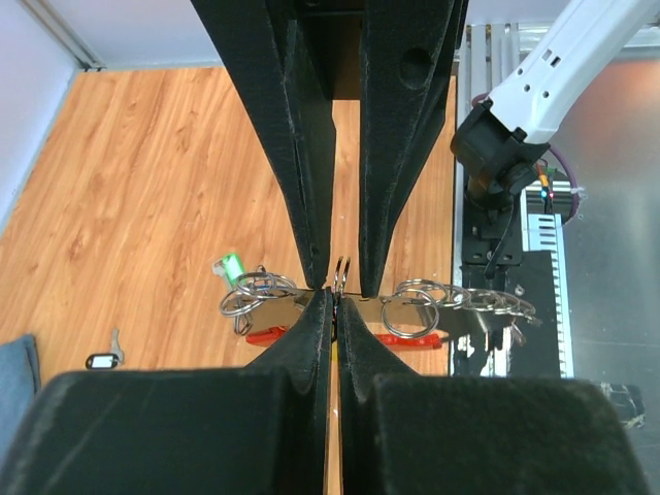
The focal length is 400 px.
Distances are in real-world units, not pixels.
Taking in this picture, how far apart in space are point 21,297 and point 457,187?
0.655 meters

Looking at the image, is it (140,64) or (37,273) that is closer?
(37,273)

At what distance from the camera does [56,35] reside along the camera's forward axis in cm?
74.5

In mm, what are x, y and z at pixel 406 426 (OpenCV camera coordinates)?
(6, 14, 32)

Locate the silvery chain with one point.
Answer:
[489, 301]

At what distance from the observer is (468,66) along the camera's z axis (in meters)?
0.624

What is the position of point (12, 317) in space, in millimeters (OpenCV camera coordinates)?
(-474, 97, 583)

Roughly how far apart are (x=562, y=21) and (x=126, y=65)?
2.601 feet

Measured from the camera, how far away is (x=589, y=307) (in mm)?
458

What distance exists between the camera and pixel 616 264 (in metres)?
0.472

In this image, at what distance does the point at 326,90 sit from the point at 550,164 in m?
0.481

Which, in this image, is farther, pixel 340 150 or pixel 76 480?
pixel 340 150

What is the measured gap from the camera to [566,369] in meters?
0.437

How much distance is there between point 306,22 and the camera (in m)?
0.122

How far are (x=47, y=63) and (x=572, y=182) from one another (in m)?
0.908

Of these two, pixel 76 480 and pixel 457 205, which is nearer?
pixel 76 480

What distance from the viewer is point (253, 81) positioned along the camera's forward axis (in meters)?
0.108

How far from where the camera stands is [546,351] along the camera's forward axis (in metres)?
0.447

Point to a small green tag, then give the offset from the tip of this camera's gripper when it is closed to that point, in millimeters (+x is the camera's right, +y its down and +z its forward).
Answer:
(229, 266), offset (-145, 3, 401)
